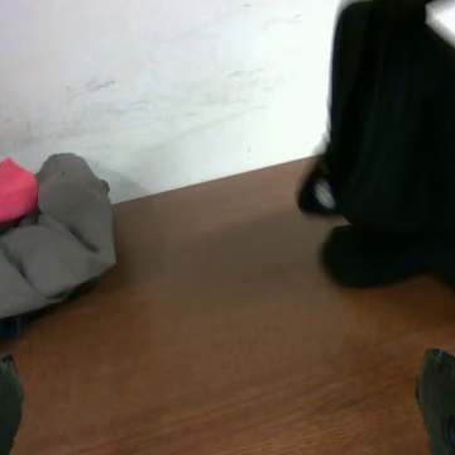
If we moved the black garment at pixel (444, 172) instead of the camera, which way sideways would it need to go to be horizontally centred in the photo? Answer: Left.
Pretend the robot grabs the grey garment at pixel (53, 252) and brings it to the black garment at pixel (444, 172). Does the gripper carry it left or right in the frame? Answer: Right.
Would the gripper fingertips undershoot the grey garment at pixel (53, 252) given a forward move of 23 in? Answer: No.
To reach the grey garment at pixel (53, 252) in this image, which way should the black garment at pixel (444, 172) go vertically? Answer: Down.
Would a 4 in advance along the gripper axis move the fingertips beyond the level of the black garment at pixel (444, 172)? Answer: No.
